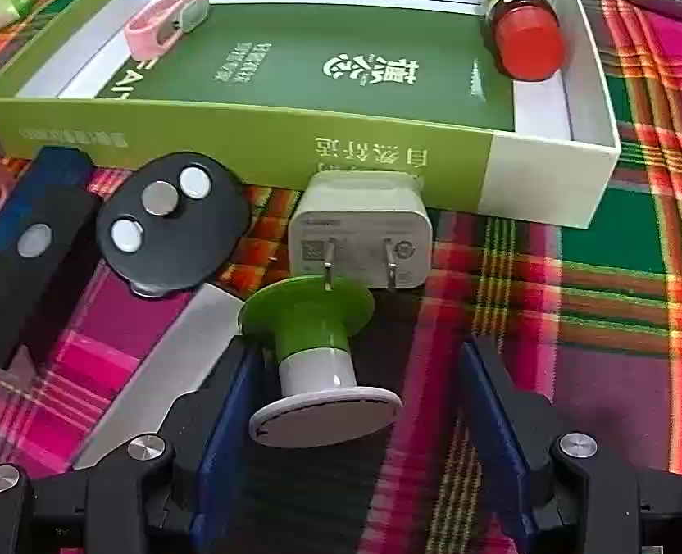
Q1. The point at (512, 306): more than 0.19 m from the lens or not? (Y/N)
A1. N

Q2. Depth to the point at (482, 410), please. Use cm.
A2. 9.9 cm

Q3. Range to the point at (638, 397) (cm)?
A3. 11.7 cm

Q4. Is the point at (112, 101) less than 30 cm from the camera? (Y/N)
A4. Y

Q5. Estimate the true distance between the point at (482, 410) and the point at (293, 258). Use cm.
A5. 5.4 cm

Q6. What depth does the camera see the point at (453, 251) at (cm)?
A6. 14.9 cm

